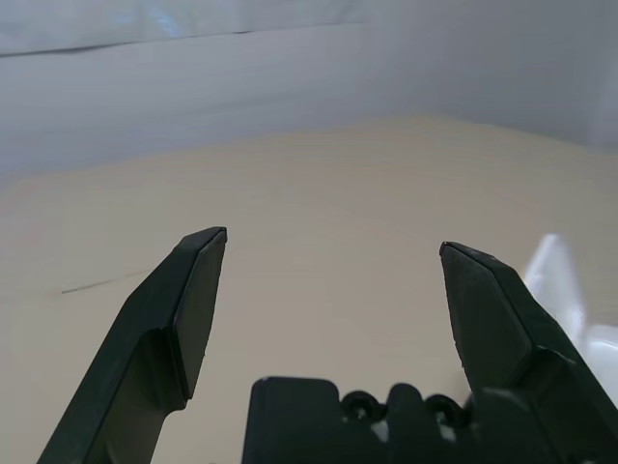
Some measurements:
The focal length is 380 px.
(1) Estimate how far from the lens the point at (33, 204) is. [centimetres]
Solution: Depth: 75.7 cm.
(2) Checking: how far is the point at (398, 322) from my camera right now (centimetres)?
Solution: 34.0 cm from the camera.
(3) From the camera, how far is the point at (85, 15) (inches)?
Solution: It's 33.4 in away.
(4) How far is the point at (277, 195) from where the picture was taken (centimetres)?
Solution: Maybe 64.4 cm.
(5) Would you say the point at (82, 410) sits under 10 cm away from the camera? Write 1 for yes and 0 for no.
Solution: 1
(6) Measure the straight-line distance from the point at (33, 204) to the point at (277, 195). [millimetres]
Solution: Around 510 mm, point to point.
